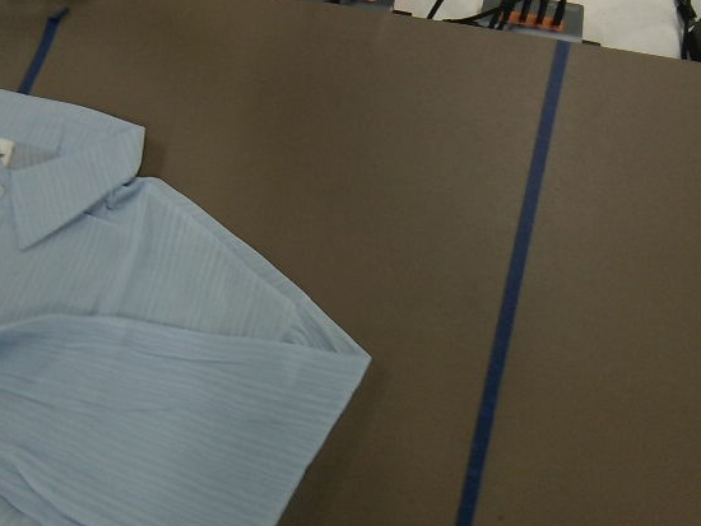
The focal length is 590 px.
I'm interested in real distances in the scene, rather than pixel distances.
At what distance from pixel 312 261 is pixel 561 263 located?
0.168 metres

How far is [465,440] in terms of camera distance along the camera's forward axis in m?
0.372

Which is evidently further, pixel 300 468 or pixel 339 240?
pixel 339 240

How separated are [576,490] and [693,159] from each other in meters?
0.241

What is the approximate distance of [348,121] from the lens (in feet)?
1.440

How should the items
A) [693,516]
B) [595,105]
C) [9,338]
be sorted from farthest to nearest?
[595,105] → [9,338] → [693,516]

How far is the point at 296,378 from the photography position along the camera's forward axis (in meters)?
0.384

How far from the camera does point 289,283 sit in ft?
1.330

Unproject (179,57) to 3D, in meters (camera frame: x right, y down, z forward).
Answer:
(-0.135, -0.162, 0.461)

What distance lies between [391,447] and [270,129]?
0.243 metres

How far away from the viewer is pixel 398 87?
17.51 inches

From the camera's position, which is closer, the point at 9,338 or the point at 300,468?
the point at 300,468

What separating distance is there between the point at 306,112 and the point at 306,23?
0.079 m

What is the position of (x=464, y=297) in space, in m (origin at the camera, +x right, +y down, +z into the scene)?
(0.076, 0.023, 0.398)

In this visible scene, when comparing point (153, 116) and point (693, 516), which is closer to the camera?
point (693, 516)

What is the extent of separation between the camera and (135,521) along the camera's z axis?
36.4cm

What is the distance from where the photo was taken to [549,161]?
422 mm

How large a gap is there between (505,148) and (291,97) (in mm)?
163

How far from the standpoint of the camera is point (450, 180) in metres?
0.422

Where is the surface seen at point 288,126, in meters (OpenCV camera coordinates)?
(-0.046, -0.102, 0.440)

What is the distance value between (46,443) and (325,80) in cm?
32.3

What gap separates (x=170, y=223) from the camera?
42.2cm

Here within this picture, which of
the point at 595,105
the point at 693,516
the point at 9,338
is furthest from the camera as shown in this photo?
the point at 595,105
